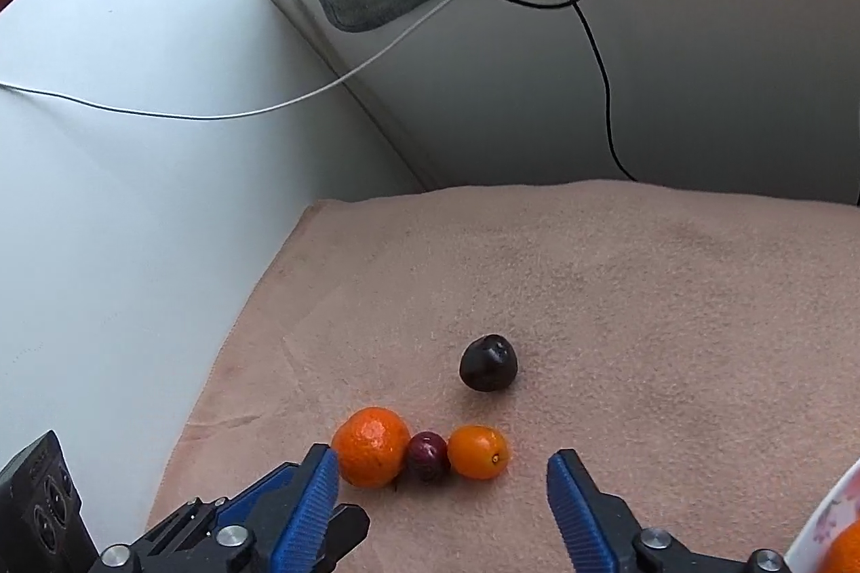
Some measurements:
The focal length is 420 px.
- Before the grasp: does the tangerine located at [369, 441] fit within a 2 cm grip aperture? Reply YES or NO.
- NO
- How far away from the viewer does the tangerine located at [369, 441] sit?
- Around 7.4 in.
